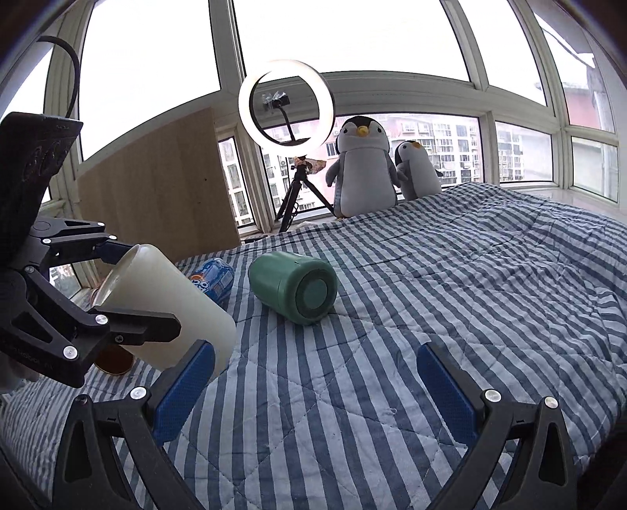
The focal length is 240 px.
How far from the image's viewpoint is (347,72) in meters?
0.531

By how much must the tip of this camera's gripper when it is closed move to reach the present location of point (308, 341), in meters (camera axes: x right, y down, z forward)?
(-0.007, 0.034, 0.114)

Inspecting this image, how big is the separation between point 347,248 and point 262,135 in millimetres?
365

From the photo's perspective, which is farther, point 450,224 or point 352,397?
point 450,224

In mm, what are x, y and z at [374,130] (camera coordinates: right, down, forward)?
(156, -372, 543)

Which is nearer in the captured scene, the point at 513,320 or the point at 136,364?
the point at 513,320

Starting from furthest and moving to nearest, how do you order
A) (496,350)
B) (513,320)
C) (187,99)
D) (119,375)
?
(187,99), (119,375), (513,320), (496,350)

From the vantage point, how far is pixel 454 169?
73.7 centimetres

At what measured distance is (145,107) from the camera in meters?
0.477

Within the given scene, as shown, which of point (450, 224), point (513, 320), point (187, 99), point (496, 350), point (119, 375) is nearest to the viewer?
point (496, 350)

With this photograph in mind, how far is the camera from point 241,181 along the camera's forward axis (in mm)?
661

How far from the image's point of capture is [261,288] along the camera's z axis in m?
0.287

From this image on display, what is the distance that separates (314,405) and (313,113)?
25.02 inches

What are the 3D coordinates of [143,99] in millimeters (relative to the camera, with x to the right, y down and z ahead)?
(-532, -538, 462)

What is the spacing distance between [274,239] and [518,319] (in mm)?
512

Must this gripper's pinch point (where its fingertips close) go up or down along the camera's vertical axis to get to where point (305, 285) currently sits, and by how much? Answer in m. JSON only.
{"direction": "up", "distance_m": 0.024}

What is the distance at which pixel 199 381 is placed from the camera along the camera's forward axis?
3.45 inches

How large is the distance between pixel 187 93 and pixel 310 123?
39.4cm

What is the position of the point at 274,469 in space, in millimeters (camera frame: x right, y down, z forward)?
(-27, 136, 125)

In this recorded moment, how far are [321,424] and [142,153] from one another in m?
0.741

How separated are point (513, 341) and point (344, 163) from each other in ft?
1.864

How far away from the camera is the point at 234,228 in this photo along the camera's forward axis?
597 mm

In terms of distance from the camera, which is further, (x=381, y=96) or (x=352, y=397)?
(x=381, y=96)

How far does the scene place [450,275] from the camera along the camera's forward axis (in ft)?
0.954

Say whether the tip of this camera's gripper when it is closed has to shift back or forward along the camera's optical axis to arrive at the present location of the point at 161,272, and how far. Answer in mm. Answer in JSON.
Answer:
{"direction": "back", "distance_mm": 24}

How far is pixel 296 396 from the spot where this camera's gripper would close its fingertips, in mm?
87

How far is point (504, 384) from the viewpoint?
135 millimetres
